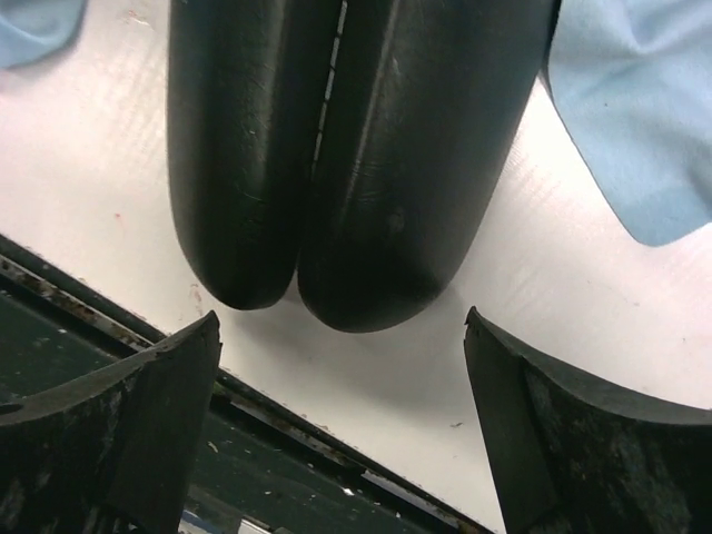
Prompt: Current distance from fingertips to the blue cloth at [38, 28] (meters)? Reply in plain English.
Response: From the fingertips, the distance to the blue cloth at [38, 28] comes to 0.127 m.

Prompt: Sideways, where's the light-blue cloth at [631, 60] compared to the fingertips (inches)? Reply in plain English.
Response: I need to move sideways to line up with the light-blue cloth at [631, 60], and the move is 3.3 in right.

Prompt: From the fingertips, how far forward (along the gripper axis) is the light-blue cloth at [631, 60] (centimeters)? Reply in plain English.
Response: Moving straight along its axis, the tool tip reaches the level of the light-blue cloth at [631, 60] after 4.2 cm.

